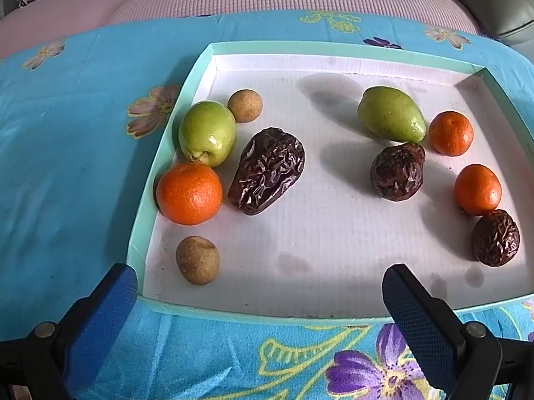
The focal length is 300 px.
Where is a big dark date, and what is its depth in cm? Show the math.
Location: (271, 164)
Opposite edges: (236, 207), (292, 135)
Apparent size = √((292 − 236)² + (207 − 135)²) = 91 px
Actual size ≈ 5.4 cm
Distance from the camera = focal length × actual size / apparent size = 300 × 5.4 / 91 = 17.8 cm
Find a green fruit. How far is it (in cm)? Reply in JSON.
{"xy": [387, 111], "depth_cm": 19.0}
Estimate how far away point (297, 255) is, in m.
0.168
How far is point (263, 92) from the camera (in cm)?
25.4
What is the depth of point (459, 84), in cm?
25.5
